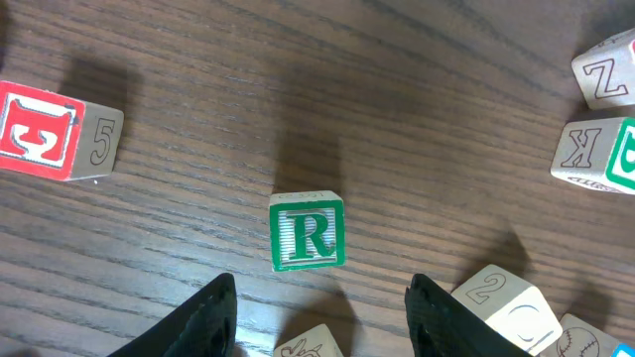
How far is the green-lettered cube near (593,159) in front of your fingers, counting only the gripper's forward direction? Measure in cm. 6.9
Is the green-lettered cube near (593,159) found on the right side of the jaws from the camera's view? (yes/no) yes
